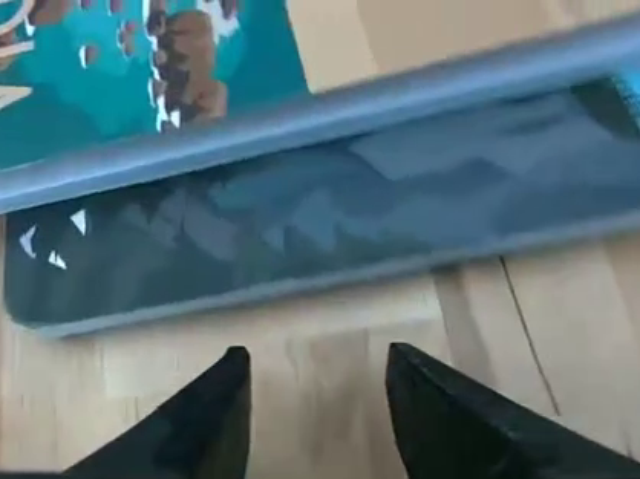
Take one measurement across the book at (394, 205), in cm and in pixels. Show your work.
Actual span ≈ 3.9 cm
Edges: (374, 131), (412, 271)
Apparent span = sqrt((412 - 374)^2 + (271 - 131)^2) = 145 px
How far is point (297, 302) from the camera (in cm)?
13.3
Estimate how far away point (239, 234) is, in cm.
13.0
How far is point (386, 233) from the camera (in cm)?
12.5
